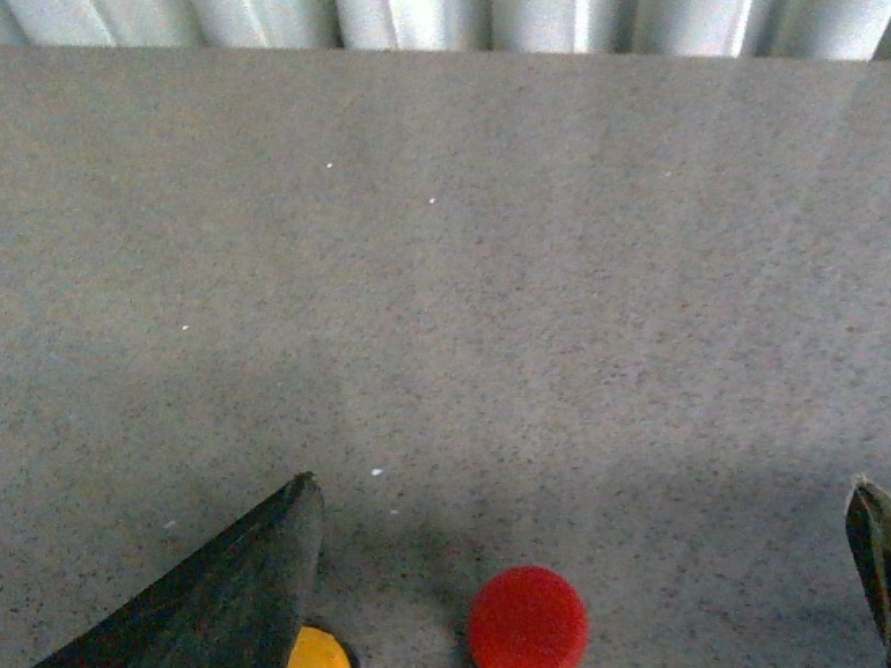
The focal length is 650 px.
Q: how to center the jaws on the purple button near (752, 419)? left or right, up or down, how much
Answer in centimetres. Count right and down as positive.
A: No purple button in this image.
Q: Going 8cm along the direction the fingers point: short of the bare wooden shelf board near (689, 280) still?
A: Can't see any bare wooden shelf board.
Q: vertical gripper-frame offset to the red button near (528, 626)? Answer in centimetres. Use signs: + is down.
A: 9.9
